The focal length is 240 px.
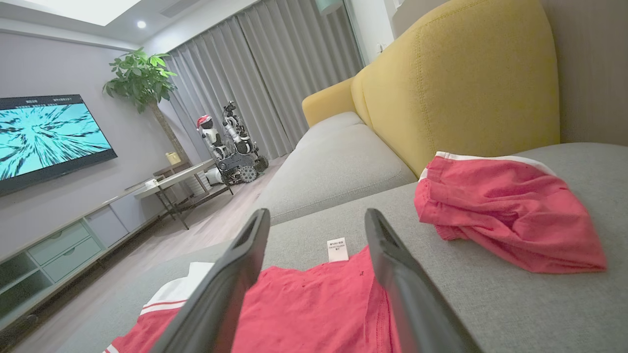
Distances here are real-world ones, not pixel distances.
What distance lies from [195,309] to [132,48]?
445.8 cm

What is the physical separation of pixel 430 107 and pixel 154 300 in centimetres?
65.8

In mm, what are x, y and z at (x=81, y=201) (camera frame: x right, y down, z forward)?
(-2053, 44, 2060)

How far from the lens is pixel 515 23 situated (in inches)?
17.89

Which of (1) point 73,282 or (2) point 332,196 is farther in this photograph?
(1) point 73,282

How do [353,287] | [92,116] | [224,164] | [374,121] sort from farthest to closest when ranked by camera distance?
[224,164] > [92,116] > [374,121] > [353,287]

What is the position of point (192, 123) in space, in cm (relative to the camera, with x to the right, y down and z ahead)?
(-195.2, -115.0, 381.9)

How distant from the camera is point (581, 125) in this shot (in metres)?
0.485

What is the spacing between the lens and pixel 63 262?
1.682 metres

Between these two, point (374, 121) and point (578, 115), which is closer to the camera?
point (578, 115)

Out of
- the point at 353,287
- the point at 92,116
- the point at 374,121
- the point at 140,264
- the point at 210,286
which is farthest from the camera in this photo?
the point at 92,116

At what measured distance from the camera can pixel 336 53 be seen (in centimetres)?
328.8

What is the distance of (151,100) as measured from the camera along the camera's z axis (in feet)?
9.891

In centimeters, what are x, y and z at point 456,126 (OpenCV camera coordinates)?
(31.5, -15.7, 53.9)

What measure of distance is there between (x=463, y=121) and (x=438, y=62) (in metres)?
0.139

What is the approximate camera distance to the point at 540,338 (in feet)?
0.564

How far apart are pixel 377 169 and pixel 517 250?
501 mm

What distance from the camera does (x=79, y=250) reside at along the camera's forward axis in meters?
1.803

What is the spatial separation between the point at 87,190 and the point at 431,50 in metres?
2.848

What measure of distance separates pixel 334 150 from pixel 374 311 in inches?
34.62

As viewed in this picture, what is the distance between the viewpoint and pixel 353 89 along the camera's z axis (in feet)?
7.249

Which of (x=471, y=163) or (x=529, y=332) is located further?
(x=471, y=163)

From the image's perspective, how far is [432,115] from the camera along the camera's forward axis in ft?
1.788
